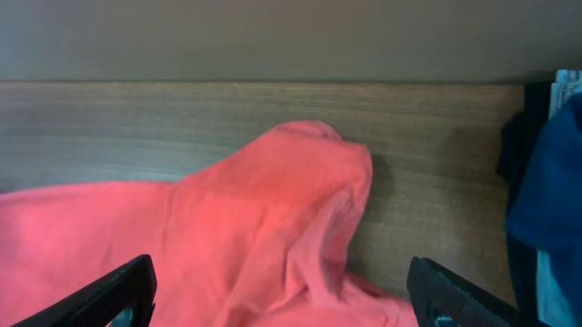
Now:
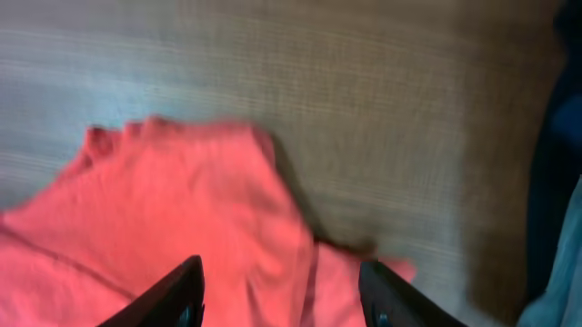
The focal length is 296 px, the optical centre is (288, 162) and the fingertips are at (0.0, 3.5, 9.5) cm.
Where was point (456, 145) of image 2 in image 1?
[454, 248]
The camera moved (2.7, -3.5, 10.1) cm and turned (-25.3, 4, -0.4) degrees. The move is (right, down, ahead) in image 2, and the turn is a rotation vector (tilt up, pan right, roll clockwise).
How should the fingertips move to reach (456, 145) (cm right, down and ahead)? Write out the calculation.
Match in image 1: (454, 248)
Lens distortion: small
With the camera's turn undone = (454, 248) rotated by (25.3, -4, 0.4) degrees = (423, 115)
Disparity in x = 423 - 456 = -33 px
Pixels from centre = 423 - 288 = 135 px
Depth = (focal length * move right - pixels from centre * move ahead) / disparity = (296 * 2.7 - 135 * 10.1) / (-33) = (799.2 - 1363.5) / (-33) = -564.3 / (-33) = 17.1 cm
Right of the camera ≈ 9.9 cm
Down from the camera ≈ -1.0 cm
Offset = (right, down, depth) - fingertips = (9.9, -1.0, 17.1) - (0.0, 3.5, 9.5) = (9.9, -4.5, 7.6) cm
If I closed now, would that point be between the fingertips? no
